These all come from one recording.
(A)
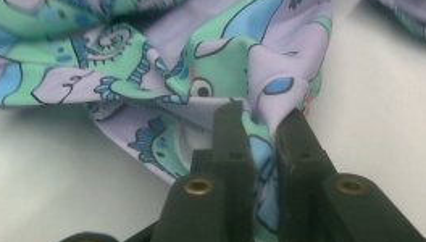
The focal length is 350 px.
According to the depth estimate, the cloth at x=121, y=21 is 16.7 cm from the camera.
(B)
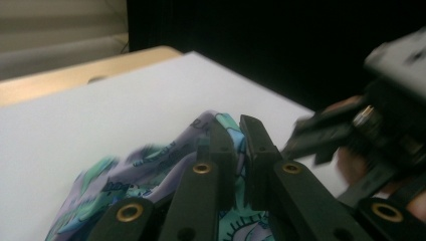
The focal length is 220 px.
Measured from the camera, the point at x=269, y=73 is 109.6 cm away.
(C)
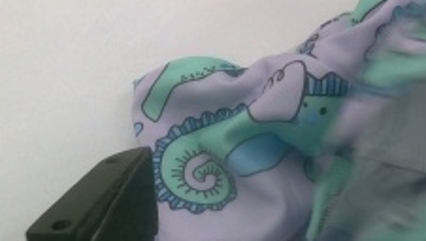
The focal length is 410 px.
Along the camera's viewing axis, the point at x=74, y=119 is 19.8 cm out.
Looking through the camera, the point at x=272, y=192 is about 12.3 cm away.
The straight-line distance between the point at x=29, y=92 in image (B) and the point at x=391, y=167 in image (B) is 48.5 cm.
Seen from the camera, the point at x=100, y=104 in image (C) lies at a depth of 20.4 cm.
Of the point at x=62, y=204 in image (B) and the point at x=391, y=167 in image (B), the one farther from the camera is the point at x=62, y=204 in image (B).
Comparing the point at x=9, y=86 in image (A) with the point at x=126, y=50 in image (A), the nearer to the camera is the point at x=9, y=86 in image (A).
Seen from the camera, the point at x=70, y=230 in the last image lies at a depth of 6.7 cm.
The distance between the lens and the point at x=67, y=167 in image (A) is 14.6 cm.
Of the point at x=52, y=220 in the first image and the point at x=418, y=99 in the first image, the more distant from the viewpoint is the point at x=418, y=99 in the first image.
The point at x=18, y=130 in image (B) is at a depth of 27.5 cm.
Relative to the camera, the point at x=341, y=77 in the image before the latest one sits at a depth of 89.7 cm.
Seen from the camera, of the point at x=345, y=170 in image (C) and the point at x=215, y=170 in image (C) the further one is the point at x=215, y=170 in image (C).
